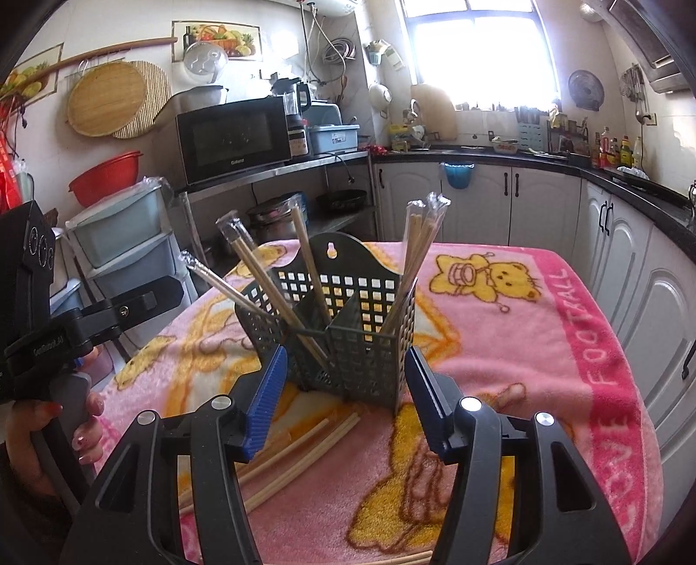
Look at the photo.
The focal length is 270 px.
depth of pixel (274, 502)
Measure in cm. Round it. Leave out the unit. 17
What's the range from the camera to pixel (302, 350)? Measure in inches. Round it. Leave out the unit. 10
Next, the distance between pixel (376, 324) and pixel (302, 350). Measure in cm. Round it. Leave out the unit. 9
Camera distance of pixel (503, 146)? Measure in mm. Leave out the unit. 1292
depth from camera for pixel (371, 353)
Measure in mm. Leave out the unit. 219
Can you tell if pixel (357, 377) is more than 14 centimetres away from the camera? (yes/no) Yes.
